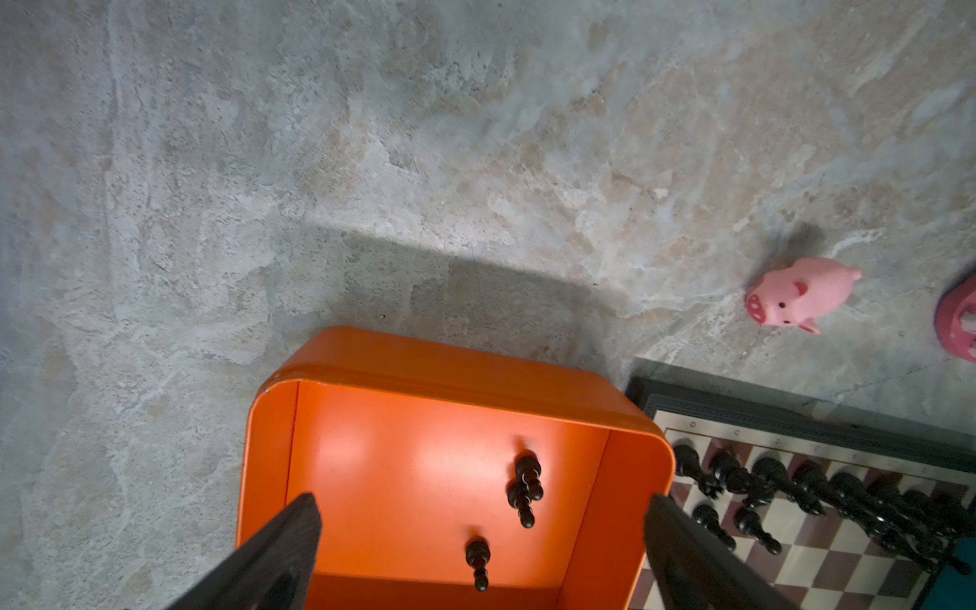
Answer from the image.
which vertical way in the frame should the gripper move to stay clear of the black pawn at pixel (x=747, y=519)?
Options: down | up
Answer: up
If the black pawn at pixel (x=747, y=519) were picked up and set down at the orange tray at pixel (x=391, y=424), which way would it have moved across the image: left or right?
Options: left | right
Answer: left
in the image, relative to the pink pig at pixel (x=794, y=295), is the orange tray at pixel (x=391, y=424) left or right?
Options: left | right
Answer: left
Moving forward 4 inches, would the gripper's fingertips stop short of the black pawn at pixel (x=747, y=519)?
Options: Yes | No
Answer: No
